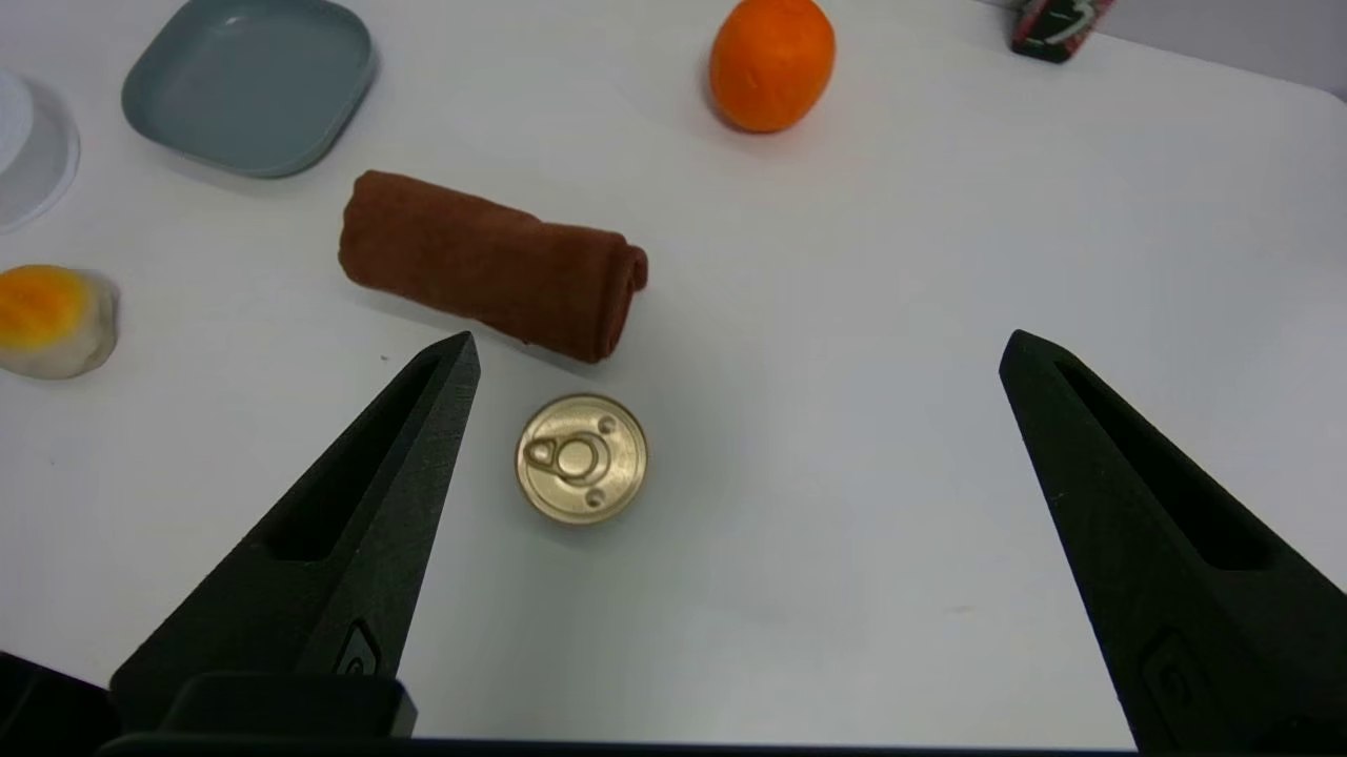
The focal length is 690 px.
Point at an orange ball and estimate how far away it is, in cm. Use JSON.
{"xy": [773, 50], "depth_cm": 37.3}
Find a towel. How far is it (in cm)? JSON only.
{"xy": [526, 274], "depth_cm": 34.2}
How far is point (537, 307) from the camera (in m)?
0.343
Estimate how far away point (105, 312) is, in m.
0.376
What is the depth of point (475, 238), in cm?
34.7
